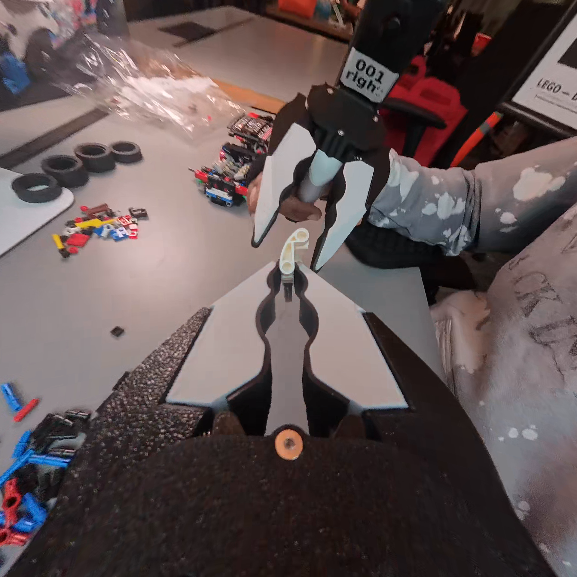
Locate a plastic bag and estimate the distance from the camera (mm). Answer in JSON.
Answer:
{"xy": [150, 84], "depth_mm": 454}

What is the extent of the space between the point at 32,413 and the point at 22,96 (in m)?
0.52

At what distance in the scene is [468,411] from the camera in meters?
0.23

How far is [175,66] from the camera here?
0.55 meters

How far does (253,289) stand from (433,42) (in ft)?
17.41

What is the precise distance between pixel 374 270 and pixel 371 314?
0.888 feet

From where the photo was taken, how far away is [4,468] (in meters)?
0.16

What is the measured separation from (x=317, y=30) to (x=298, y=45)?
1.60m

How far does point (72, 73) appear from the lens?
441 millimetres

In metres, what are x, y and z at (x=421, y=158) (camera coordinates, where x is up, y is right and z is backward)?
(0.510, 0.521, -0.950)

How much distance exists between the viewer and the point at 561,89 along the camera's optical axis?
46.0 cm

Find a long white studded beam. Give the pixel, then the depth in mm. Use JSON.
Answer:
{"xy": [294, 249], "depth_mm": 126}

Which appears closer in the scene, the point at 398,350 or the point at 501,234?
the point at 398,350

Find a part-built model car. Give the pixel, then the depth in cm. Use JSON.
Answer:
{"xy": [234, 168], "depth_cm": 37.0}

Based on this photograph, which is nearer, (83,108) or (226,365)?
(226,365)

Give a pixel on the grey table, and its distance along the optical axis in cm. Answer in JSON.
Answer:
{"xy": [125, 281], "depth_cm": 25.8}

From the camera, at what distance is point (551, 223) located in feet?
0.95

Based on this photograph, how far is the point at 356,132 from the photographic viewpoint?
0.19 m

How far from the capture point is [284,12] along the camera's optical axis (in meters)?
1.99

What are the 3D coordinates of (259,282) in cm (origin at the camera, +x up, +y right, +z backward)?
(0.3, -1.3, -11.2)

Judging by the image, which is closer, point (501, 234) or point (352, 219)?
point (352, 219)
